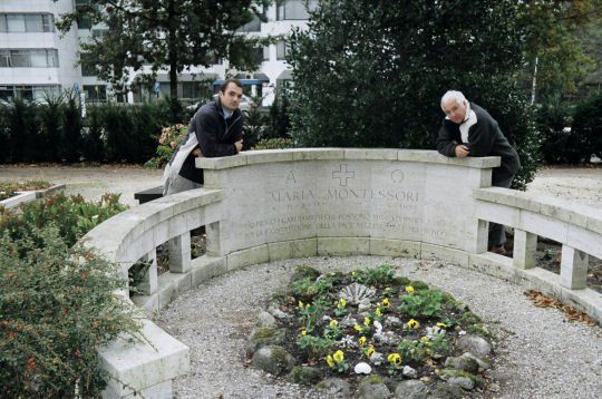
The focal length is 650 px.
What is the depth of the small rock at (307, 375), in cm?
464.8
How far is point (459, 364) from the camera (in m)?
4.762
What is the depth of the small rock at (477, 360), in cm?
490.0
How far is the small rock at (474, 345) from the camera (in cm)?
514.8
